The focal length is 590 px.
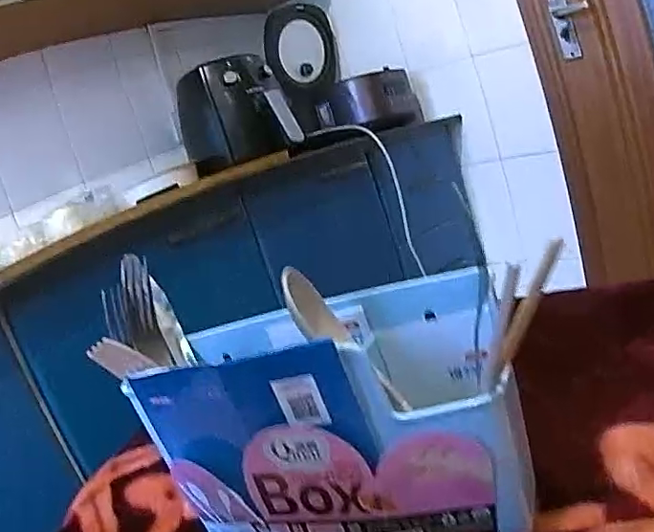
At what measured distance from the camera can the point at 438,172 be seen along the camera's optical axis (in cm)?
152.2

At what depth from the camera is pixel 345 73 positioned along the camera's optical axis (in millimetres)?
1740

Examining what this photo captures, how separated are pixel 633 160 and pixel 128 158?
1.228 metres

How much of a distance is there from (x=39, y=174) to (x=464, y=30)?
1.102 metres

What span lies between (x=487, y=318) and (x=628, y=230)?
1.284 metres

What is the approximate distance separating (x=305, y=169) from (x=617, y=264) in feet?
2.711

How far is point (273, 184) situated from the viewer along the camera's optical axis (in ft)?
3.610

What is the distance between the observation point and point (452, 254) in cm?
153.3

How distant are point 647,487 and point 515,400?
88mm

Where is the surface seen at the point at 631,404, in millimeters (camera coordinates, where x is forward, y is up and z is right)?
(299, -72, 175)

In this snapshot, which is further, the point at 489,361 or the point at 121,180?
the point at 121,180

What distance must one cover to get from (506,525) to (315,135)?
1205mm

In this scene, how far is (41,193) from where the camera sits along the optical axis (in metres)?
1.261

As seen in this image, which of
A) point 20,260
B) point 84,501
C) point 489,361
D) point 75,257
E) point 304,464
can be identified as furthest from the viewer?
point 75,257

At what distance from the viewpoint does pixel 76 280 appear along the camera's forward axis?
799 millimetres

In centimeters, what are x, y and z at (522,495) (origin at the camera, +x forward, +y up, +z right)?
(24.3, -10.2, 9.0)

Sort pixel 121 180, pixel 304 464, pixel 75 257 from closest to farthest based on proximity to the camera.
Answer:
pixel 304 464
pixel 75 257
pixel 121 180

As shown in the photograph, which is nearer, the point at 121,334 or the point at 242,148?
the point at 121,334

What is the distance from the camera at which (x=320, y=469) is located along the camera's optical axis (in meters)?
0.244

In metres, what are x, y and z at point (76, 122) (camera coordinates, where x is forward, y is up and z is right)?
(1.343, 0.389, -0.610)

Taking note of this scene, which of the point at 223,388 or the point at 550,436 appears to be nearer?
the point at 223,388

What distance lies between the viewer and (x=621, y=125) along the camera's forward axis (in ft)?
4.189

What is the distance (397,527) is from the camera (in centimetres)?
24.6
